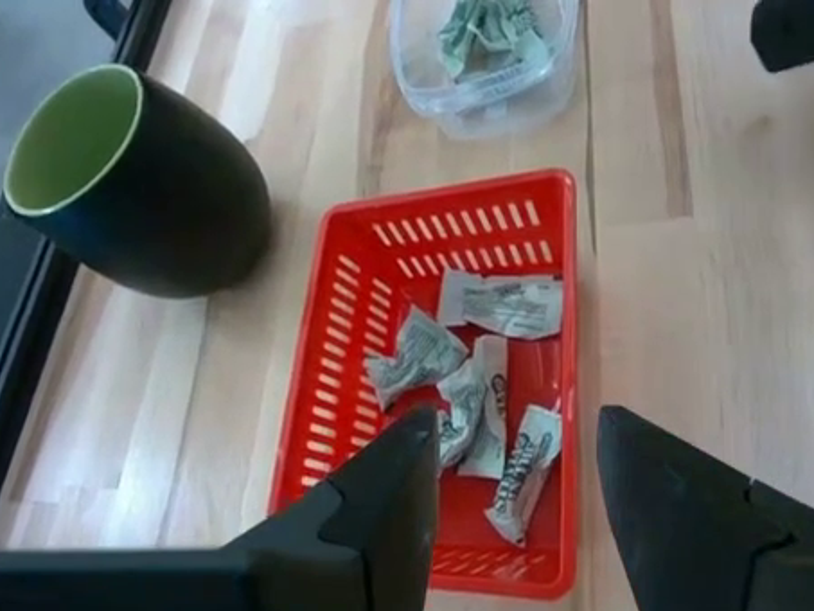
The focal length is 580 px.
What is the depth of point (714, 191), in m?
0.259
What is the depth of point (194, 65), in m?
0.449
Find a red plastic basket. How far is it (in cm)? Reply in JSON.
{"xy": [495, 225], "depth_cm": 25.0}
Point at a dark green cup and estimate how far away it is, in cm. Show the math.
Pixel: (135, 185)
Opposite edges: (89, 265), (200, 110)
Size in pixels = √((200 - 89)² + (265 - 110)²) = 191 px
True size ≈ 9.3 cm
Distance from the camera = focal length · true size / size in pixels = 580 · 9.3 / 191 = 28.2 cm
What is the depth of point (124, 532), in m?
0.303
